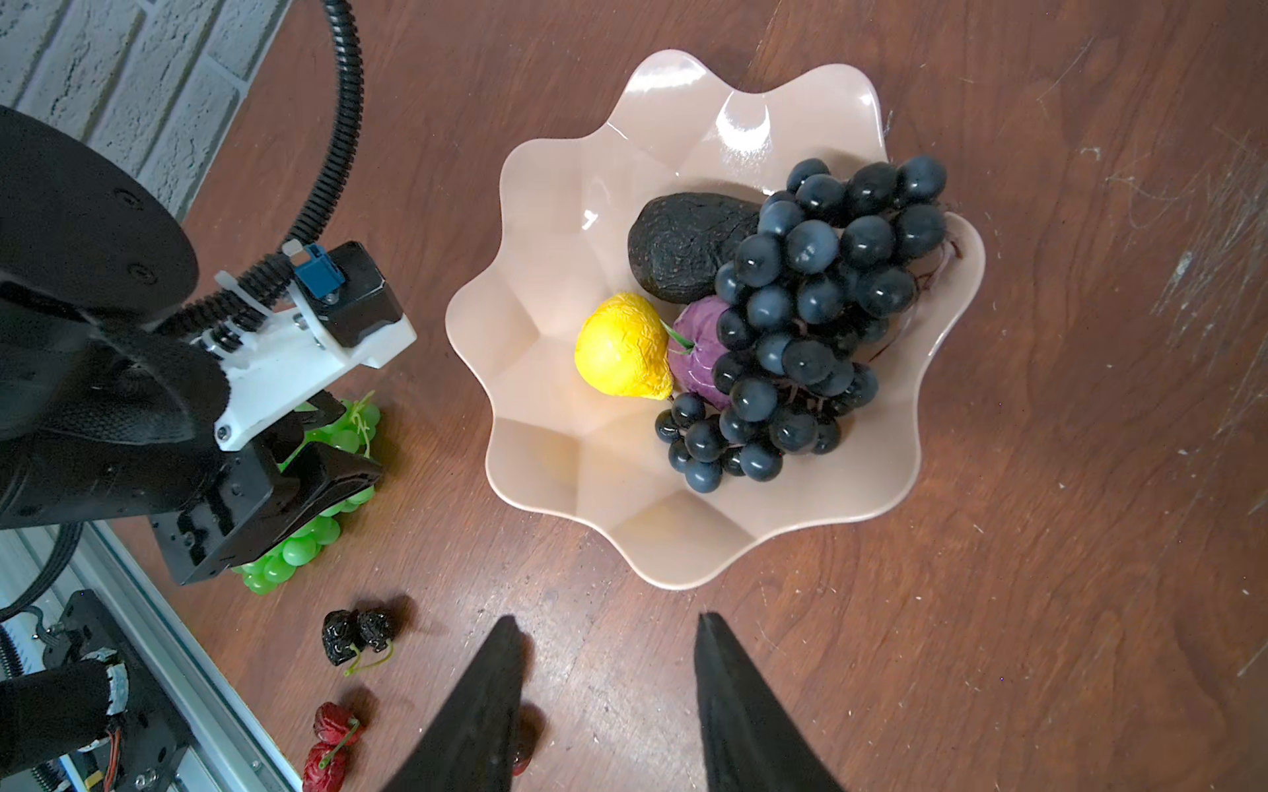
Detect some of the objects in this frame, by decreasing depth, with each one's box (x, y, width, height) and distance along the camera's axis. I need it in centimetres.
black berry: [322, 610, 43, 56], 30.0 cm
black berry: [357, 610, 39, 42], 29.6 cm
red strawberry: [313, 702, 48, 44], 29.2 cm
pink scalloped bowl: [446, 50, 539, 539], 25.8 cm
yellow lemon: [575, 293, 98, 106], 23.7 cm
black avocado: [627, 192, 133, 112], 22.8 cm
purple mangosteen: [668, 295, 63, 115], 21.9 cm
black grape bunch: [656, 155, 291, 338], 17.4 cm

